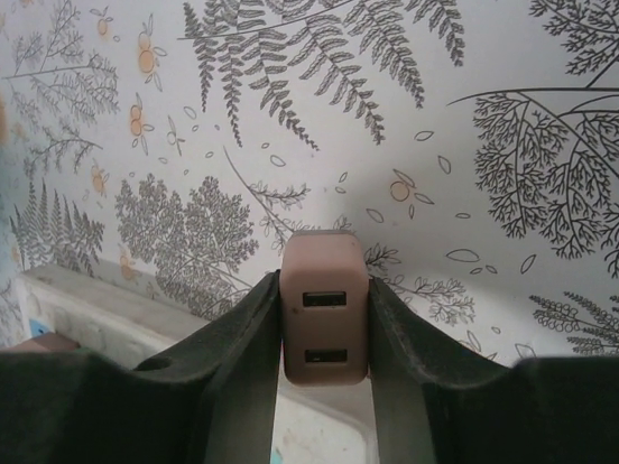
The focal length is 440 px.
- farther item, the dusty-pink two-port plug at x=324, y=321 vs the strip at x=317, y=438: the strip
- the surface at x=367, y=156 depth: 16.4 cm
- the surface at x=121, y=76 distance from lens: 24.7 cm
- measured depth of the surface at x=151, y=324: 23.9 cm
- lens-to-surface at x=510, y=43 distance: 12.6 cm
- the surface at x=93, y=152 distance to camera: 28.3 cm
